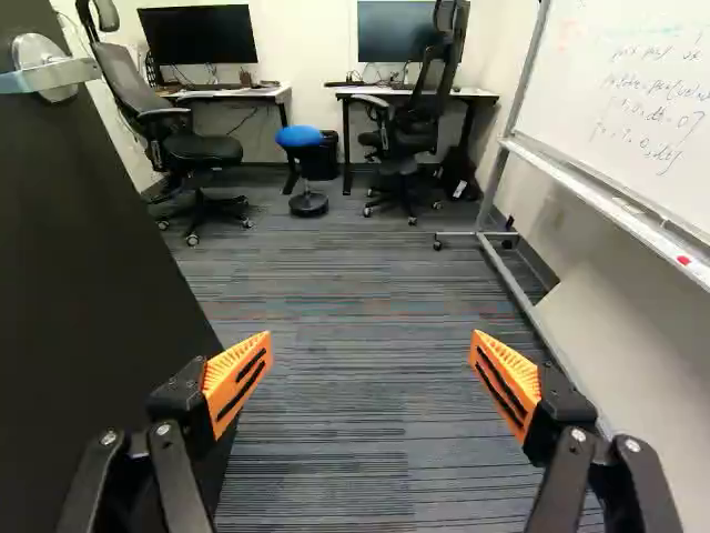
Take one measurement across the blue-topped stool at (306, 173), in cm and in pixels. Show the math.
Actual span ≈ 61.1 cm
Endpoints: (306, 126), (306, 215)
Span in pixels = 215 − 126 = 89 px
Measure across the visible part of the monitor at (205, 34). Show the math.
Actual span ≈ 81.4 cm
Endpoints: (145, 36), (251, 33)
Span in pixels = √((251 − 145)² + (36 − 33)²) = 106 px
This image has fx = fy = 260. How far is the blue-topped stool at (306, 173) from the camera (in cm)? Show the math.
Distance from the camera = focal length × actual span ÷ span in pixels = 260 × 61.1 ÷ 89 = 178.5 cm
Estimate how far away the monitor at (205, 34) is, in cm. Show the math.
Distance from the camera = focal length × actual span ÷ span in pixels = 260 × 81.4 ÷ 106 = 199.7 cm
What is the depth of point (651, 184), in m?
0.656
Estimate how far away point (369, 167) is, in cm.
282.7
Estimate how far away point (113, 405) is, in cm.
41.9
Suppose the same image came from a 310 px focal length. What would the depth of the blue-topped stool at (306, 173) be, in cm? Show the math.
Distance from the camera = focal length × actual span ÷ span in pixels = 310 × 61.1 ÷ 89 = 212.8 cm
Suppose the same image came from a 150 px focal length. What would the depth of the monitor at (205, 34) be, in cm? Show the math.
Distance from the camera = focal length × actual span ÷ span in pixels = 150 × 81.4 ÷ 106 = 115.2 cm
